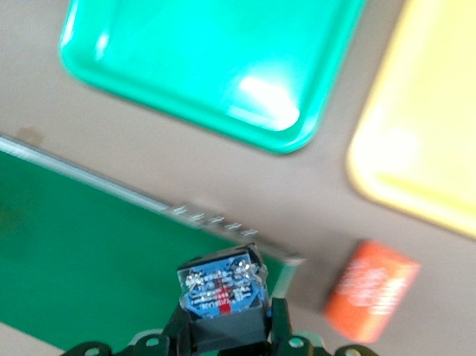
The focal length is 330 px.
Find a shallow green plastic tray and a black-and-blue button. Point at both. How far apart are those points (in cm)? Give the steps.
Shallow green plastic tray: pixel (230, 68), depth ≈ 30.7 cm
Black-and-blue button: pixel (222, 297), depth ≈ 14.1 cm
Difference in the image plane ≈ 16.8 cm
Depth difference = 30.7 - 14.1 = 16.6 cm
Total distance = √(difference in the image plane² + depth difference²) = √(16.8² + 16.6²) = 23.6 cm
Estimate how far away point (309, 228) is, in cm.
31.6
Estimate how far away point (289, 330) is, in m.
0.128
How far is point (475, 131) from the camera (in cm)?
28.6
